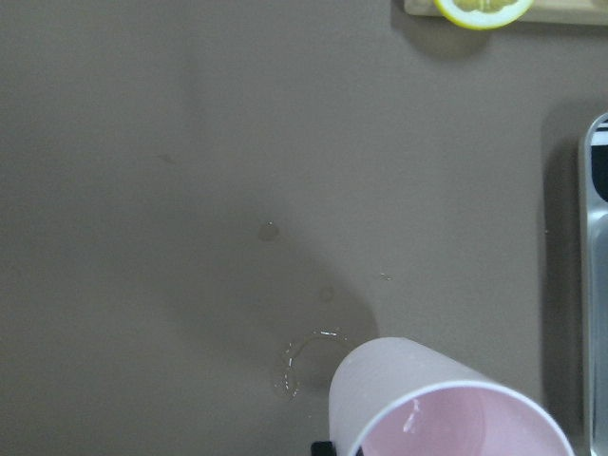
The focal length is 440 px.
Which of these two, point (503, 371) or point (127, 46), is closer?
point (127, 46)

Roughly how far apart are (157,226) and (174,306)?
43 mm

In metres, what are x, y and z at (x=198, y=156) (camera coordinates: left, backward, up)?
(0.055, -0.229, 0.039)

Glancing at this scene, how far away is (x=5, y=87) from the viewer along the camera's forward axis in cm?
21.4

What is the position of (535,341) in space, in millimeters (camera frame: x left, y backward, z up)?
(-137, -262, -66)

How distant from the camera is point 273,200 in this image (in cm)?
23.6

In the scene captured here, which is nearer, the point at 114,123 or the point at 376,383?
the point at 376,383

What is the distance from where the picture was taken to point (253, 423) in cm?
24.2

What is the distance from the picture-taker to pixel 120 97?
22.2 centimetres

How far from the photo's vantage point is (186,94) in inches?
8.90

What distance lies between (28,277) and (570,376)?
31.0 cm

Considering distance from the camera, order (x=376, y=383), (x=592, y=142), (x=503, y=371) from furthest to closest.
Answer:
(x=503, y=371)
(x=592, y=142)
(x=376, y=383)

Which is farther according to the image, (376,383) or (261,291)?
(261,291)

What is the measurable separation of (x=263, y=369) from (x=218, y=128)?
5.15 inches

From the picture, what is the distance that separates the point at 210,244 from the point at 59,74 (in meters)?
0.111

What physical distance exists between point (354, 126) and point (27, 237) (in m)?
0.177

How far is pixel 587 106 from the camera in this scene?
0.844 feet

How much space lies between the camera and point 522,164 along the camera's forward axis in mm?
254

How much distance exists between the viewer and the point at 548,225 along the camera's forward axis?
0.848 feet

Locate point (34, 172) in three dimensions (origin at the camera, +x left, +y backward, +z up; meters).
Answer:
(0.134, -0.218, 0.029)

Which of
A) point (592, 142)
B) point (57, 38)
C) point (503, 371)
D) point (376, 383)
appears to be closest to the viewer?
point (376, 383)

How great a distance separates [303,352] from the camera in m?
0.243

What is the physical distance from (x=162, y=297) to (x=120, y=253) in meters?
0.032
